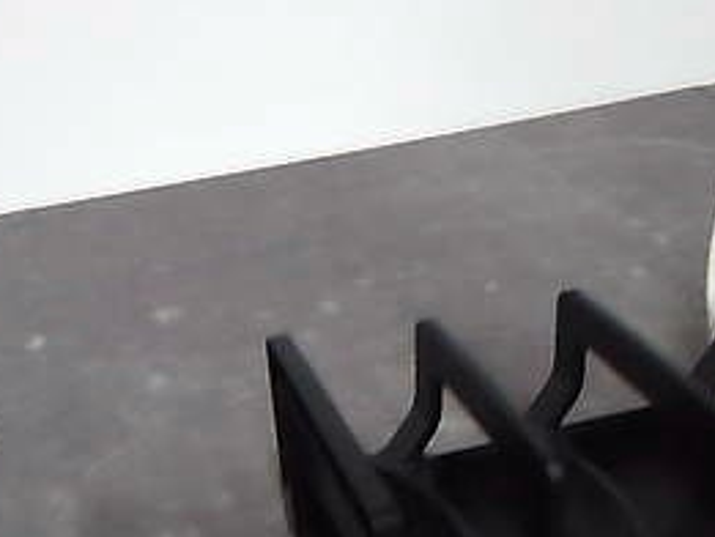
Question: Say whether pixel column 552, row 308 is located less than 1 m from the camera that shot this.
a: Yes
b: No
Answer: a

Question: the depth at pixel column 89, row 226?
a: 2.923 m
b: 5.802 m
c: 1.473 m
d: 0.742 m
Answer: d

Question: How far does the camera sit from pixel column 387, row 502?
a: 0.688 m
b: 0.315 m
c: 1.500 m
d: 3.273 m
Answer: b

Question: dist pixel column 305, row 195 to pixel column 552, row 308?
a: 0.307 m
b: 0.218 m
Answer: b

